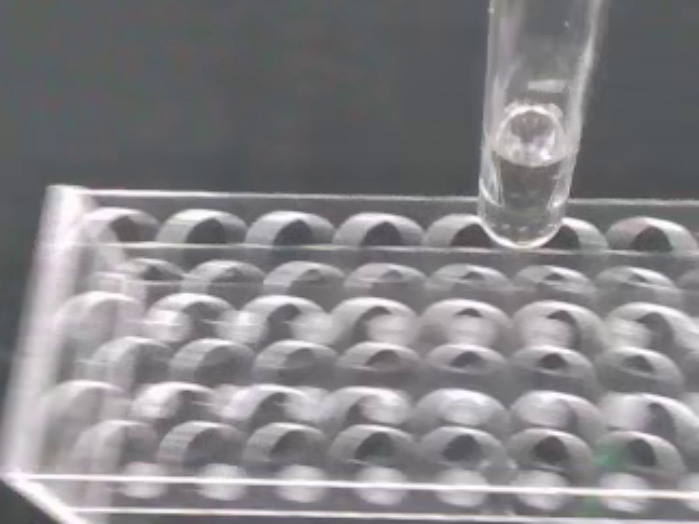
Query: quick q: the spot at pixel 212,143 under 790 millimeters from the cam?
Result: yes
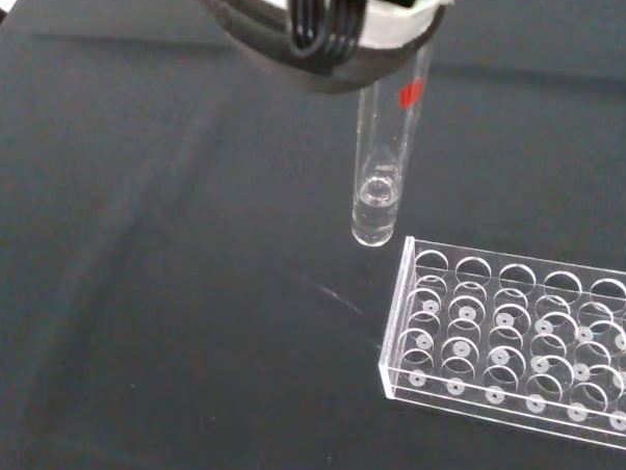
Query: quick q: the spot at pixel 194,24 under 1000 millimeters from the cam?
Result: yes
